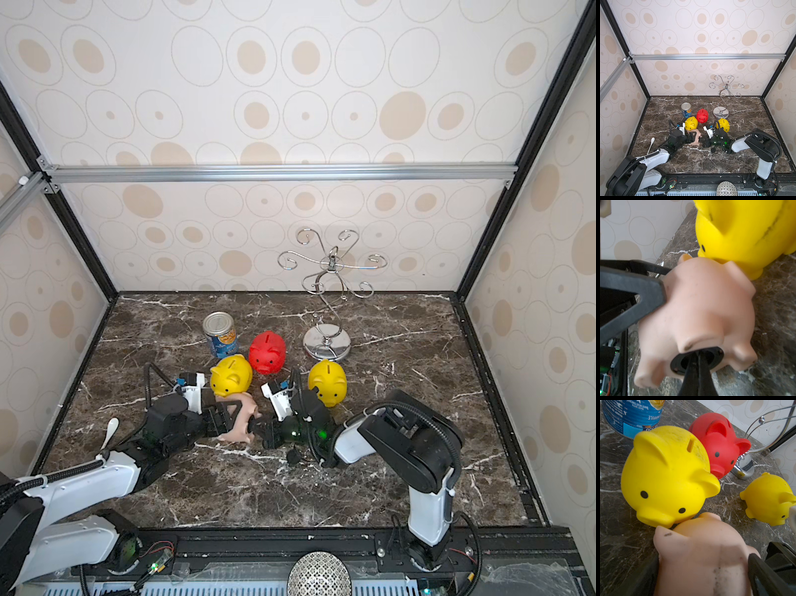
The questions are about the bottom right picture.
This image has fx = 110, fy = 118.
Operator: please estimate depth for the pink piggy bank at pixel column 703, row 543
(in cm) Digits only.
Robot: 9.0
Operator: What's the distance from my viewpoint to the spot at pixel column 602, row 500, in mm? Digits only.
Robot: 144
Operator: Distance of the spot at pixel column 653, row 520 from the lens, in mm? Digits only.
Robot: 111
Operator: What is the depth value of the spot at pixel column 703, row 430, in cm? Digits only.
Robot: 17.6
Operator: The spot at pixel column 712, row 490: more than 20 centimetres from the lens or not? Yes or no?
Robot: no
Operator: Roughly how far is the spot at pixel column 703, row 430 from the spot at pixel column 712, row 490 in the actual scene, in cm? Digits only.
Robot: 11.3
